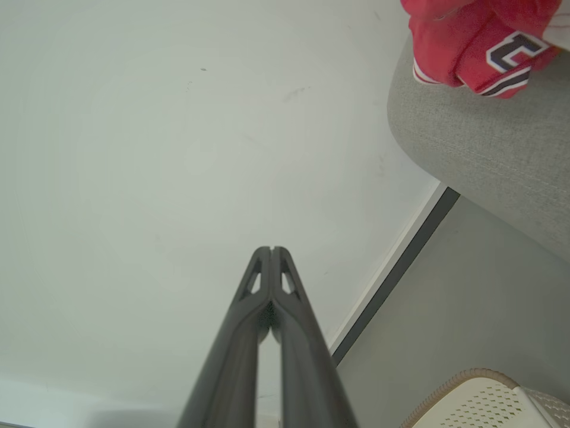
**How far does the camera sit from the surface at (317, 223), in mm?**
Around 656 mm

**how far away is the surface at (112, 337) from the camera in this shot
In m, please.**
Around 0.747 m

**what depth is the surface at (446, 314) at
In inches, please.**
Around 23.5 in

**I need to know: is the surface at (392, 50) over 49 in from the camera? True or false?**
False

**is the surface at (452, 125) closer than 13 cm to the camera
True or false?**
False

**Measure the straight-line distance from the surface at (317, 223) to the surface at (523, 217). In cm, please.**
Around 44.5 cm

